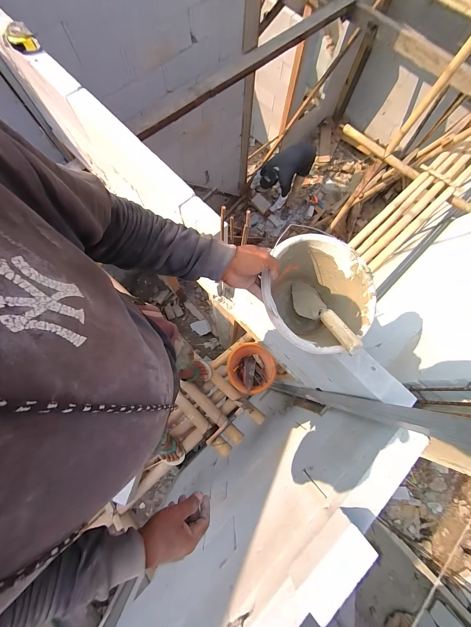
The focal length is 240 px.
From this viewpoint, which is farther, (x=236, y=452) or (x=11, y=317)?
(x=236, y=452)

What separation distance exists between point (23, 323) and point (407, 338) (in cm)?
118.7

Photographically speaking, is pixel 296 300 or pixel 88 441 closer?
pixel 88 441

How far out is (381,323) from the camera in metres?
1.511

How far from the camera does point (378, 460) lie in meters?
0.591

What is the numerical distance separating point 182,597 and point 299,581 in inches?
23.73

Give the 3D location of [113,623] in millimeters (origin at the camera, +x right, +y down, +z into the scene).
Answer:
(-530, 1345, 1033)

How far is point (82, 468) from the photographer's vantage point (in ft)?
0.693

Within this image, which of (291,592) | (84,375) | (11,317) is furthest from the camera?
(291,592)

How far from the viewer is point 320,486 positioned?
2.214ft

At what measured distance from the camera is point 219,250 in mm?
421

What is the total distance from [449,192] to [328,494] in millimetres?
2343

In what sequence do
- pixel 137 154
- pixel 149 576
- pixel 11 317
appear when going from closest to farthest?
pixel 11 317 < pixel 137 154 < pixel 149 576

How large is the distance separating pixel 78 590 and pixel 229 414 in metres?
1.023

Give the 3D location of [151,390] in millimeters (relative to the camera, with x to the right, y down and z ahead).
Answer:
(-108, 98, 305)

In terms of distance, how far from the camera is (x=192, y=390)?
1314mm

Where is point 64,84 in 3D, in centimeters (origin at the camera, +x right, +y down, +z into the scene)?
(-63.8, -85.4, 88.8)

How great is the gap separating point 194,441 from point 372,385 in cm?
101.9

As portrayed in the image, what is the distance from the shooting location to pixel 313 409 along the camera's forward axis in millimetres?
1123

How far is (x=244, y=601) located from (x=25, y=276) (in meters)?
0.840

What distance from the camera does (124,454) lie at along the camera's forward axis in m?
0.274

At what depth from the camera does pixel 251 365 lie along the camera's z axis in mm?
1361

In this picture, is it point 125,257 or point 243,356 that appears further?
point 243,356
